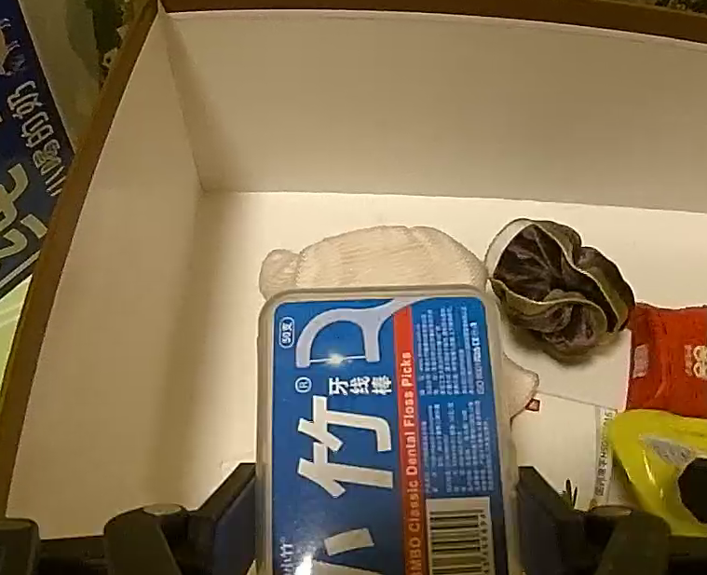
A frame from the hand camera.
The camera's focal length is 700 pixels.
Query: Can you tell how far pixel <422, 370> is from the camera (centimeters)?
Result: 14.3 cm
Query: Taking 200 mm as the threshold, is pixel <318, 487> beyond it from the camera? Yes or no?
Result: no
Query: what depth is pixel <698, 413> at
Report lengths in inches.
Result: 9.8 in
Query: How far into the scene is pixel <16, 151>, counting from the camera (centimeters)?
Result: 25.1 cm
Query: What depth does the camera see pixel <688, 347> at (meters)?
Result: 0.252 m
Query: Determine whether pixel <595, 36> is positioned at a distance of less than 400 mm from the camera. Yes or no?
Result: yes
